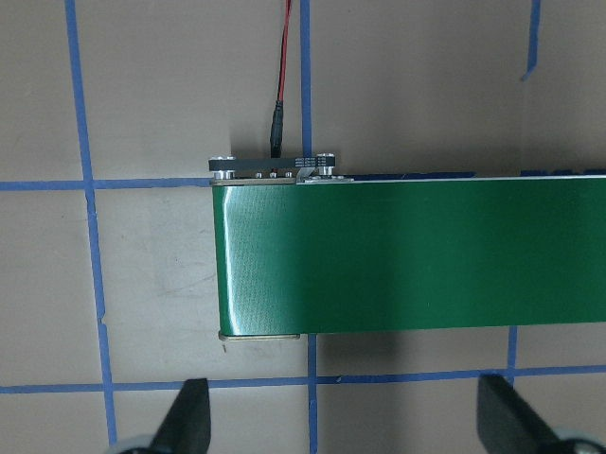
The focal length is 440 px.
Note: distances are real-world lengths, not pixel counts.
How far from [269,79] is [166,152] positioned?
0.447ft

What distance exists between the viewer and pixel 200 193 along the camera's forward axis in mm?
484

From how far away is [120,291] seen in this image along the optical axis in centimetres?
49.9

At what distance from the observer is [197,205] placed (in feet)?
1.595

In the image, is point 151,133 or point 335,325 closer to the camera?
point 335,325

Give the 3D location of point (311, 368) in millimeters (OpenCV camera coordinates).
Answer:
(6, 170, 523)

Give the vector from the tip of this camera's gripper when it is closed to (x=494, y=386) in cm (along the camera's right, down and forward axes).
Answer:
(4.6, -0.9, -2.7)

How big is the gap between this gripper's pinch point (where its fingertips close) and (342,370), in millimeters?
383

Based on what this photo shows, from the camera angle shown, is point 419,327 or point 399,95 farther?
point 399,95

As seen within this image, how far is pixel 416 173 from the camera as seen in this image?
489 mm

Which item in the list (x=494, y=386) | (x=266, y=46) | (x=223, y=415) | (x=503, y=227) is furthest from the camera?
(x=223, y=415)

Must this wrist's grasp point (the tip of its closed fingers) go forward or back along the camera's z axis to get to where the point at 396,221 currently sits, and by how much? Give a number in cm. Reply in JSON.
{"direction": "forward", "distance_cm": 26.3}

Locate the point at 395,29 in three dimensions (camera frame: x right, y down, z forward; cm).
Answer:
(9.3, -20.8, 46.3)

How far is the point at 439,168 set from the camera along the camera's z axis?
0.490 m

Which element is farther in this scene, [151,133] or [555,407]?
[555,407]

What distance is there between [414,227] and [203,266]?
0.781 ft

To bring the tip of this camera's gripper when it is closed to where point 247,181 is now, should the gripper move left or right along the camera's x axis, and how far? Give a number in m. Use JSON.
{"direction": "left", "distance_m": 0.068}

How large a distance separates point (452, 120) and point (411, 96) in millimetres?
53

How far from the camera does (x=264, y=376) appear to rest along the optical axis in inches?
20.58

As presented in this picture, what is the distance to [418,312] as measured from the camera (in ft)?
1.441

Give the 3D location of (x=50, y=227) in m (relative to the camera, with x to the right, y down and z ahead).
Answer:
(-0.284, 0.001, 0.484)

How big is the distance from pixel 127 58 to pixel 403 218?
33.0 centimetres

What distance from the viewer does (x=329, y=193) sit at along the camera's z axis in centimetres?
41.7

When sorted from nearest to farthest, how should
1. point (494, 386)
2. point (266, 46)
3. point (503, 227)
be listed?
point (494, 386) → point (503, 227) → point (266, 46)

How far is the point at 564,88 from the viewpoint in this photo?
0.480m

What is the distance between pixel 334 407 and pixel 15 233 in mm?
418

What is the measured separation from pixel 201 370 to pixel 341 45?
400mm
